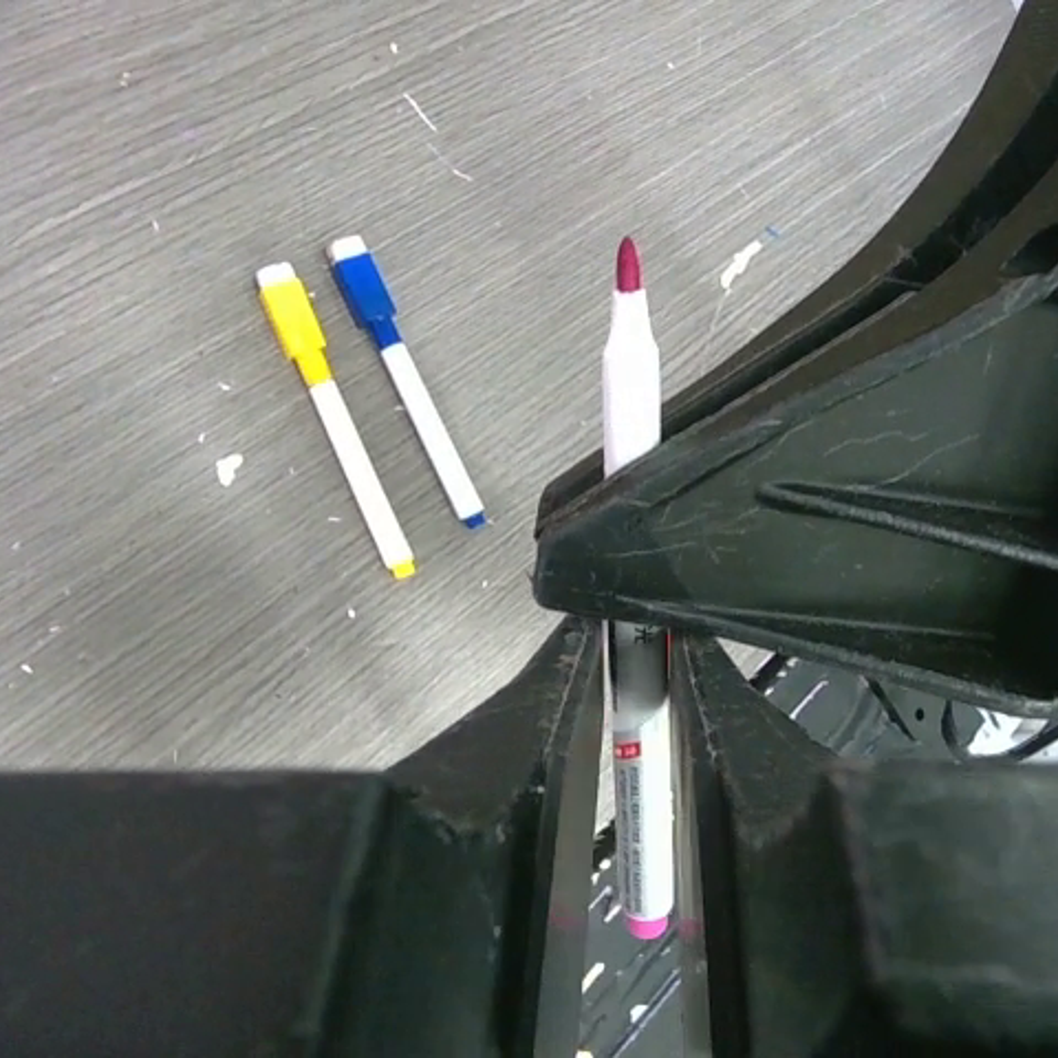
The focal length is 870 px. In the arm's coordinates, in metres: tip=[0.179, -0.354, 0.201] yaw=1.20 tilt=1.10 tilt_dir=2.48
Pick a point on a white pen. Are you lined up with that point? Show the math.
White pen: pixel (635, 649)
Going straight down, the gripper lands at: (631, 630)
Gap right in the picture ≈ -0.003 m
Gap up in the picture ≈ -0.003 m
Picture right, in the arm's axes = (cos(yaw), sin(yaw)) = (cos(1.20), sin(1.20)) = (0.362, 0.932)
Picture up, in the arm's axes = (-sin(yaw), cos(yaw)) = (-0.932, 0.362)
Move = gap right * picture right + gap up * picture up = -0.003 * (0.362, 0.932) + (-0.003) * (-0.932, 0.362) = (0.002, -0.004) m
New position = tip + move = (0.179, -0.354) + (0.002, -0.004) = (0.181, -0.358) m
Distance to move = sqrt(0.002^2 + (-0.004)^2) = 0.004 m
Lined up (within 0.02 m)? 0.004 < 0.02, so yes
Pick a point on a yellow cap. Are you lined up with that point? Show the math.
Yellow cap: pixel (283, 292)
Going straight down, the gripper lands at: (631, 630)
Gap right in the picture ≈ -0.043 m
Gap up in the picture ≈ 0.114 m
Picture right, in the arm's axes = (cos(yaw), sin(yaw)) = (cos(1.20), sin(1.20)) = (0.362, 0.932)
Picture up, in the arm's axes = (-sin(yaw), cos(yaw)) = (-0.932, 0.362)
Move = gap right * picture right + gap up * picture up = -0.043 * (0.362, 0.932) + 0.114 * (-0.932, 0.362) = (-0.122, 0.001) m
New position = tip + move = (0.179, -0.354) + (-0.122, 0.001) = (0.057, -0.353) m
Distance to move = sqrt((-0.122)^2 + 0.001^2) = 0.122 m
Lined up (within 0.02 m)? 0.122 >= 0.02, so no
